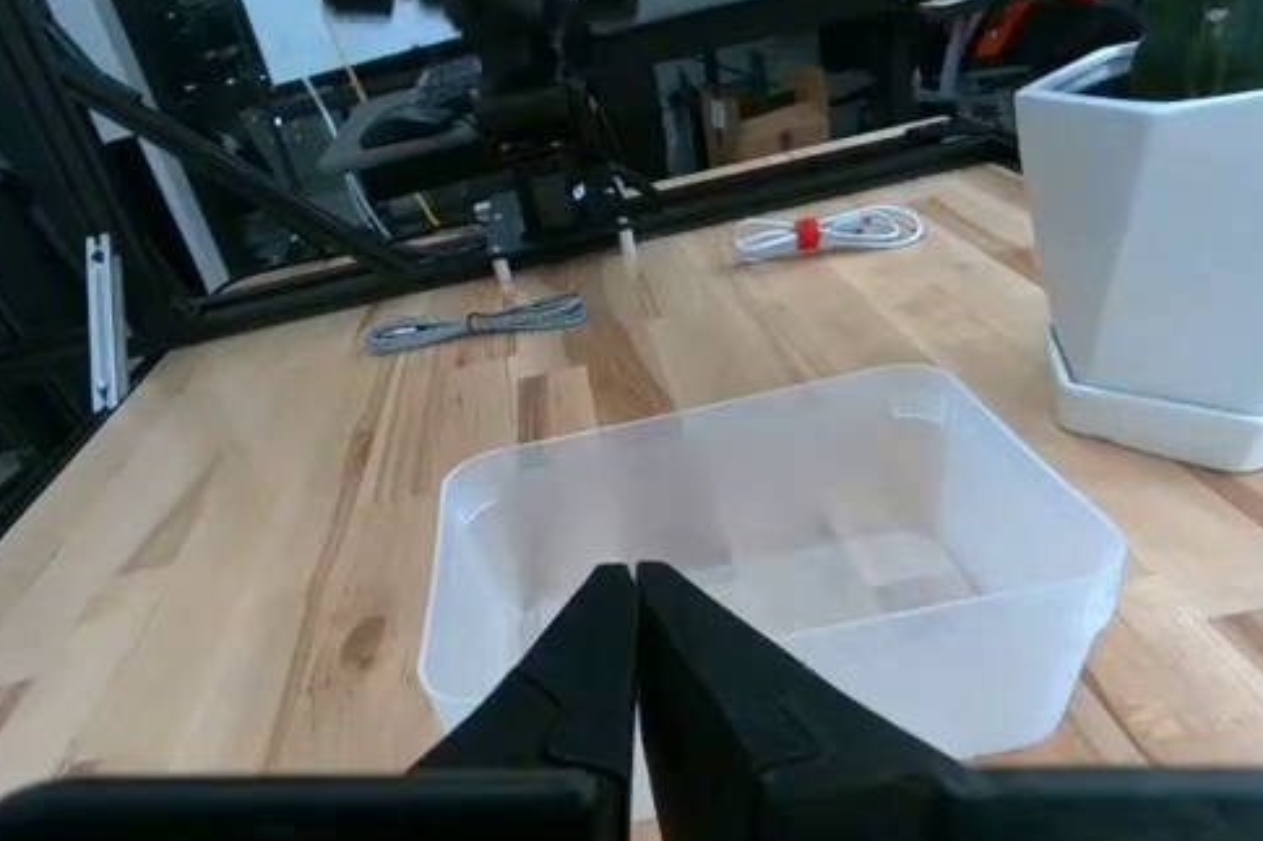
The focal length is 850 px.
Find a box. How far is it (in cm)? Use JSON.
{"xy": [748, 134], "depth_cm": 325.1}
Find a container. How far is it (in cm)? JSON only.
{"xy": [847, 501], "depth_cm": 34.7}
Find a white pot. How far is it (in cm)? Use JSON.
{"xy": [1207, 193], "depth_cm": 28.2}
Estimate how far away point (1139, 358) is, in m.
0.330
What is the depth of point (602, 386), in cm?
51.0
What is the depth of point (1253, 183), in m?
0.275
